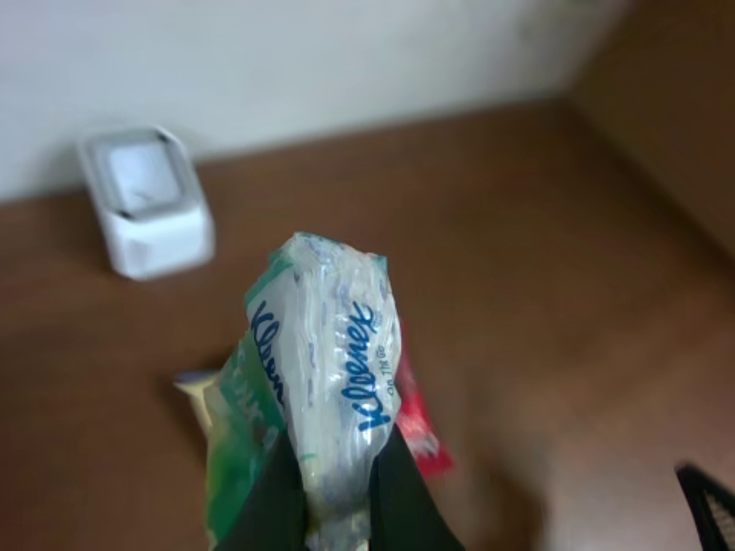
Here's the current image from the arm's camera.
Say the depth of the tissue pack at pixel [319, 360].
8.8 cm
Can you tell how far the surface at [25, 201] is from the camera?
49.1 cm
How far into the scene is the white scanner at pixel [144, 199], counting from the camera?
45.3 cm
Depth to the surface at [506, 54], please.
78.3 cm
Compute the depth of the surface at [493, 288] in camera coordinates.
62.7 cm
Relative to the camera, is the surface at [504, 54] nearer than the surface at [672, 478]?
no
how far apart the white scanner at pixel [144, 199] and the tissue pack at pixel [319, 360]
42.4 cm
